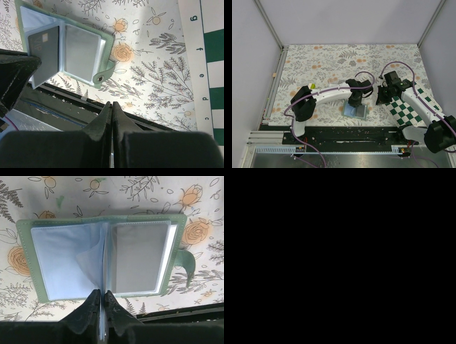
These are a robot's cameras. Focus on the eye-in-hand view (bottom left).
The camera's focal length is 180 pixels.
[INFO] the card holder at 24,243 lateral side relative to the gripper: Left
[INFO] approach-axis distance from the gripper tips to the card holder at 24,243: 6.0 centimeters
